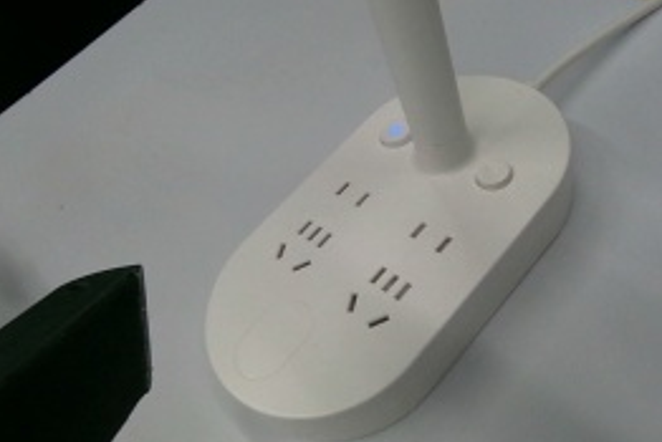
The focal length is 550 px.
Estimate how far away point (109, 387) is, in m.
0.080
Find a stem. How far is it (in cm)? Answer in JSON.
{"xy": [413, 41], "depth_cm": 18.0}
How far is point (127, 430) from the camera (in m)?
0.243
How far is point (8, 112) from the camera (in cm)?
46.0
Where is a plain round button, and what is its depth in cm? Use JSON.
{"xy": [496, 175], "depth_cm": 21.5}
